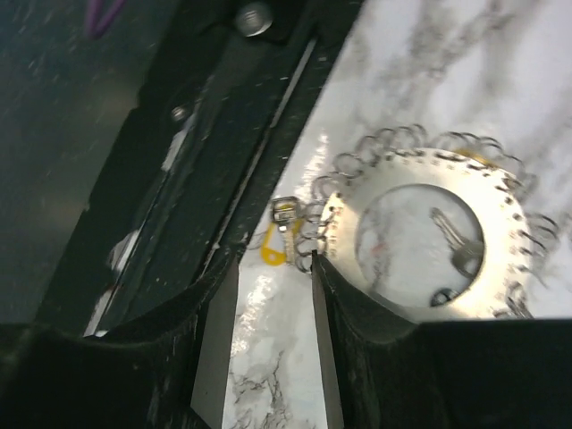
Prompt: Estimate the depth separation of the point at [134, 41] relative to the yellow key at [271, 255]. [millimeters] Number only.
Response: 47

Prompt: What's the range from the camera to the point at [221, 135] (millimeters)? Number only.
Response: 295

Prompt: Identify the one closer to the camera: the point at [40, 29] or the point at [328, 354].
Response: point at [328, 354]

Prompt: How far from the camera would you say the point at [376, 90] is (millimeters)? Number only.
Response: 270

Prompt: distance from camera to the point at [41, 186] (millimeters)? Number only.
Response: 327

Prompt: Please tell me the depth of the point at [328, 41] as seen from the camera. [millimeters] Number only.
Response: 289

